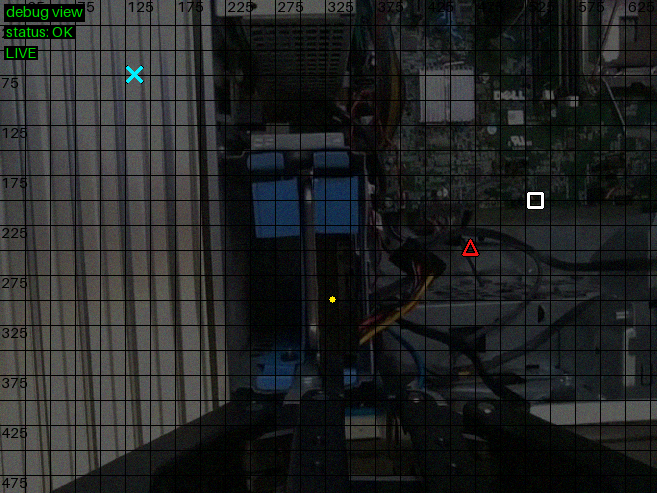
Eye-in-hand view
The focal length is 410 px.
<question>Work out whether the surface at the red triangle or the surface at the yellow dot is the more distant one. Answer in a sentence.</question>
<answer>The surface at the red triangle is further away.</answer>
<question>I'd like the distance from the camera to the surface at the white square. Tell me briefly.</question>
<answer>Somewhere near 33.9 centimetres.</answer>
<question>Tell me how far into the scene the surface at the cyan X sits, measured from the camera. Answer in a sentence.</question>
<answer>Its depth is about 33.9 centimetres.</answer>
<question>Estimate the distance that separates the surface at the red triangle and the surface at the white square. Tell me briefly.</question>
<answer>Somewhere around 6.6 centimetres.</answer>
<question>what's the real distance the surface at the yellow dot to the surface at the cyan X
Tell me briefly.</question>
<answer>27.6 centimetres or so.</answer>
